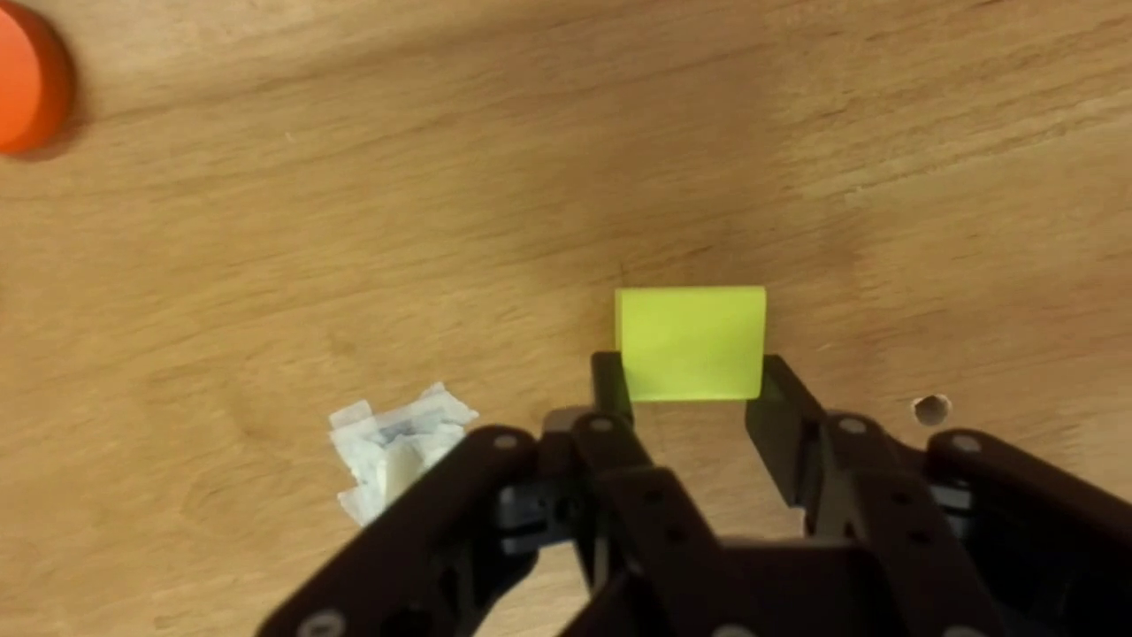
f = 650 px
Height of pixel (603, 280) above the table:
0 mm
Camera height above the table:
179 mm
